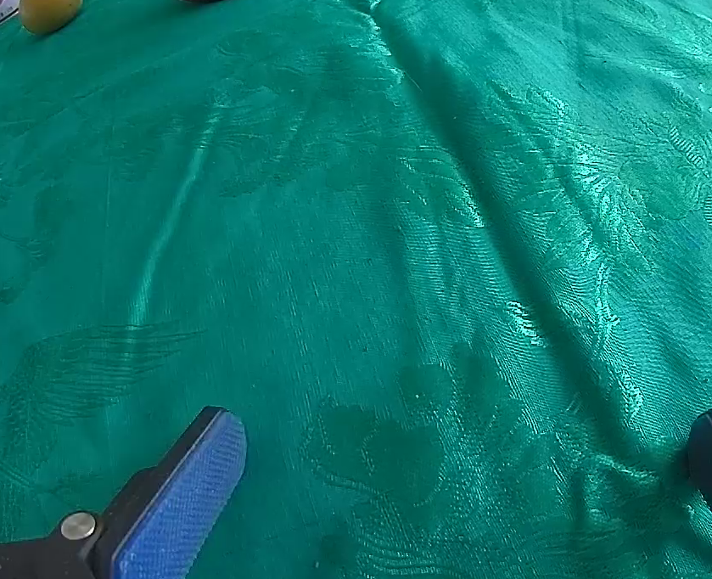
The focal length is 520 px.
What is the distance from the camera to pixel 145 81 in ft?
0.73

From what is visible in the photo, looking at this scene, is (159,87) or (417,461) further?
(159,87)

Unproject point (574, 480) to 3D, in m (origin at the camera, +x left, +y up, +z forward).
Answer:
(-0.045, -0.042, 0.101)

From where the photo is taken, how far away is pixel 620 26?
0.19 m

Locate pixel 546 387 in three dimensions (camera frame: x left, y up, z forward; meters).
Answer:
(-0.043, -0.023, 0.114)

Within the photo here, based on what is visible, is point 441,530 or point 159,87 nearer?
point 441,530

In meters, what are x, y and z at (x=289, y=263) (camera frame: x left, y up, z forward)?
(0.019, 0.007, 0.147)

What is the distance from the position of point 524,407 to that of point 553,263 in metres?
0.04

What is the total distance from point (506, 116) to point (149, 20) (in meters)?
0.23

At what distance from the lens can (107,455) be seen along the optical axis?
0.406ft

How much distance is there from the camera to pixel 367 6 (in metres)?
0.23

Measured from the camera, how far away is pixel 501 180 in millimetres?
150

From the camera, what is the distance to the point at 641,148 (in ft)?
0.49

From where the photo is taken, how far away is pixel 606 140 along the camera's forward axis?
0.503 feet

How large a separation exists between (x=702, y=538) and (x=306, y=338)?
10.6 centimetres

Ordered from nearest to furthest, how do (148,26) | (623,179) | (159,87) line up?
(623,179), (159,87), (148,26)

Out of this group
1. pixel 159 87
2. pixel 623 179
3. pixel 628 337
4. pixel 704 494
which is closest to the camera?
pixel 704 494

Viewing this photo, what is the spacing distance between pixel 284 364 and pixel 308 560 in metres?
0.05

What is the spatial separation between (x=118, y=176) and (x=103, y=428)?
0.326ft

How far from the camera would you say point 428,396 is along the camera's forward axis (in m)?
0.12

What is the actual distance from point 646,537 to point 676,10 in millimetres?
243

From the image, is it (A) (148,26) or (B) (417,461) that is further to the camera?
(A) (148,26)

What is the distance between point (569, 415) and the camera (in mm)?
109
